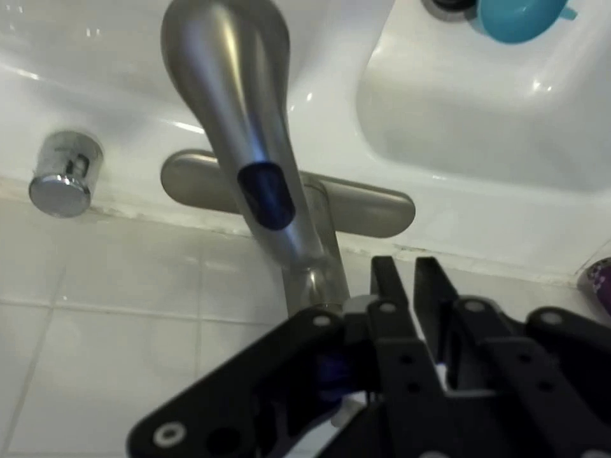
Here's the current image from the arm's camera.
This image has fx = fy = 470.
What's the distance from my viewpoint to the point at x=501, y=138, in cm?
roughly 57.3 centimeters
Is the point at x=522, y=315 nearer to the camera than the point at x=143, y=106, or the other way round?
the point at x=143, y=106
how far away is the point at x=405, y=42 from the camera in this shot
Measure in cm.
roughly 57.3 centimeters
Which one is less deep in the scene, the point at x=522, y=254 or the point at x=76, y=357?
the point at x=76, y=357
How far is the point at x=248, y=392 from me, looking through this camera, in cm?
roughly 9.4 centimeters
Length of the straight line joining the point at x=76, y=357 and the point at x=405, y=42, in cm?
roughly 49.0 centimeters
Calculate the distance from the point at x=248, y=392 to the point at x=522, y=254. Measure in cm.
roughly 55.5 centimeters
